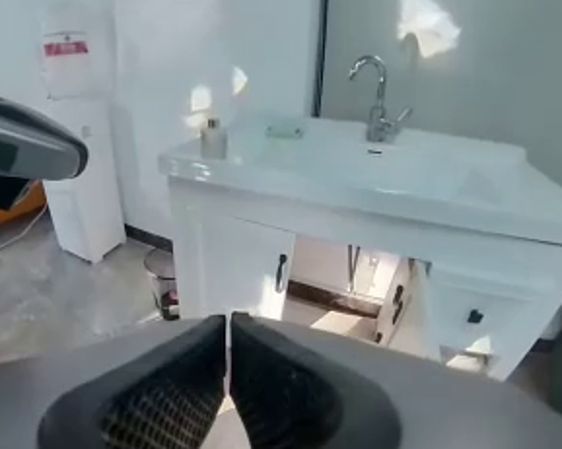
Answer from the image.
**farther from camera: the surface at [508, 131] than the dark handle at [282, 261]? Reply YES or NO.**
YES

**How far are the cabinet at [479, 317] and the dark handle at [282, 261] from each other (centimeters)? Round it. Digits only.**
44

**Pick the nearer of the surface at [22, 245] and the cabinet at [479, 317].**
cabinet at [479, 317]

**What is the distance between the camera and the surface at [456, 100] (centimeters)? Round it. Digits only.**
87

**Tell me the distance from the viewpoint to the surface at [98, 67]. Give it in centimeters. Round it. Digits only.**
108

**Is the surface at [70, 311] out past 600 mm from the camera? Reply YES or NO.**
YES

